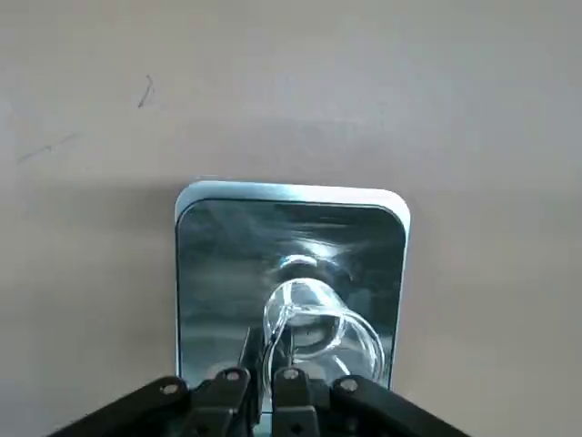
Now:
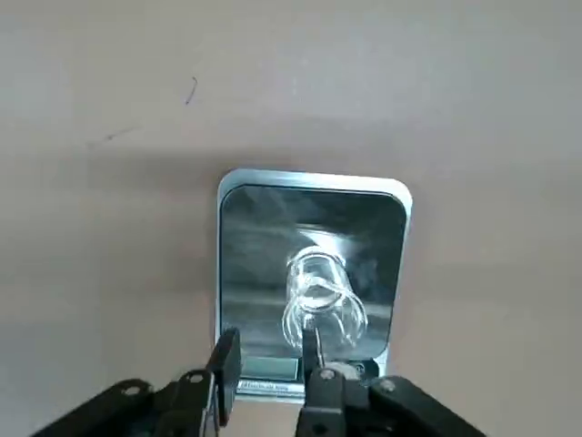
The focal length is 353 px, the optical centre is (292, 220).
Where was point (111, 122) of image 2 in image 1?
[50, 131]
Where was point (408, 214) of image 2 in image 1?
[407, 230]
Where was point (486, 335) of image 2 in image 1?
[508, 376]
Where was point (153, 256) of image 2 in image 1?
[102, 290]
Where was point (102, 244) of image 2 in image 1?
[40, 277]
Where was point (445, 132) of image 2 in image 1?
[443, 133]
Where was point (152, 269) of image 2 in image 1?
[101, 307]
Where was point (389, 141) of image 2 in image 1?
[379, 145]
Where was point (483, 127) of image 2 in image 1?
[487, 127]
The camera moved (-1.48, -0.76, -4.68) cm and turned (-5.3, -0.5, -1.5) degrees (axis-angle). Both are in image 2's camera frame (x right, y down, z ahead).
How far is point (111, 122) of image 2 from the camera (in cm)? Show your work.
Same point in image 1: (50, 131)
Lens distortion: small
Without the rotation = (50, 131) rotated by (5.3, 0.5, 1.5) degrees = (50, 89)
Shift in x = 50 - 111 = -61 px
Pixels from centre = 50 - 292 = -242 px
Depth = (focal length * move right - pixels from centre * move ahead) / shift = (353 * (-1.48) - (-242) * (-4.68)) / (-61) = (-522.44 - 1132.56) / (-61) = -1655 / (-61) = 27.1 cm
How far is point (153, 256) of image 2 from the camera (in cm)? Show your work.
Same point in image 1: (102, 290)
Lens distortion: small
Without the rotation = (102, 290) rotated by (5.3, 0.5, 1.5) degrees = (107, 252)
Shift in x = 107 - 153 = -46 px
Pixels from centre = 107 - 292 = -185 px
Depth = (focal length * move right - pixels from centre * move ahead) / shift = (353 * (-1.48) - (-185) * (-4.68)) / (-46) = (-522.44 - 865.8) / (-46) = -1388.24 / (-46) = 30.2 cm
